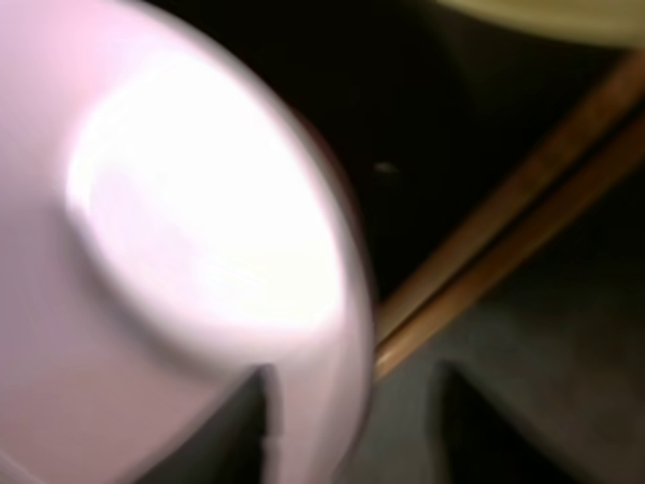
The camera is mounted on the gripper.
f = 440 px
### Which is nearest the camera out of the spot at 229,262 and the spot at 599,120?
The spot at 599,120

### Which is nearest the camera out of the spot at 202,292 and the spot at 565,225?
The spot at 565,225

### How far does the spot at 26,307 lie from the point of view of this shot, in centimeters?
12.5cm

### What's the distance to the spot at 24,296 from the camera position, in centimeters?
12.5cm

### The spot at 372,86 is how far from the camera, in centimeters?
10.7cm

